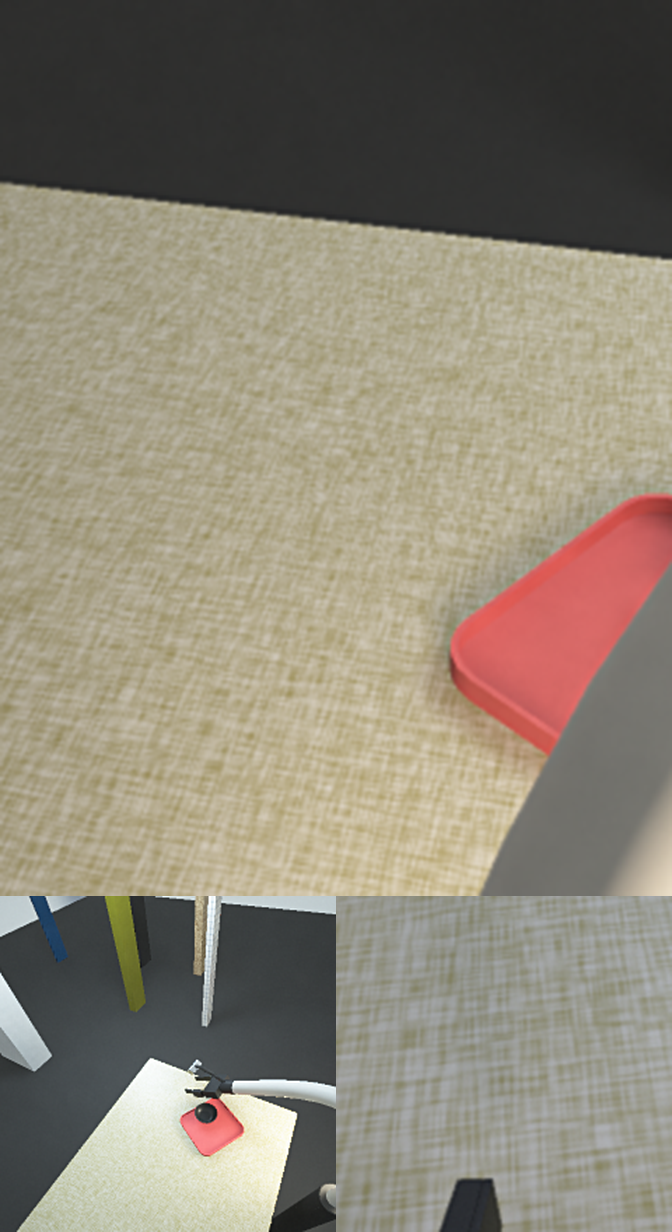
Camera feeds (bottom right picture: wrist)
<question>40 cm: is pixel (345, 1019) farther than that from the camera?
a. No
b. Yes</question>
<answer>a. No</answer>
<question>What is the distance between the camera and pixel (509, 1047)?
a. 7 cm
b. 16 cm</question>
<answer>b. 16 cm</answer>
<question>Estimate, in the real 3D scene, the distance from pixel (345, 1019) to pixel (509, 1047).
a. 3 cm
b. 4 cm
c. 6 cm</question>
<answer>c. 6 cm</answer>
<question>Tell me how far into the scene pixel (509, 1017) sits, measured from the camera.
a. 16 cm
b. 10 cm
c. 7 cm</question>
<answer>a. 16 cm</answer>
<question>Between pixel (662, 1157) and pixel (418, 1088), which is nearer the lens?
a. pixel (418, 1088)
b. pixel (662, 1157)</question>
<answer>b. pixel (662, 1157)</answer>
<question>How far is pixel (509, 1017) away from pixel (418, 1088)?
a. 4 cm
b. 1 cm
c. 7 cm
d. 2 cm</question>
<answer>a. 4 cm</answer>
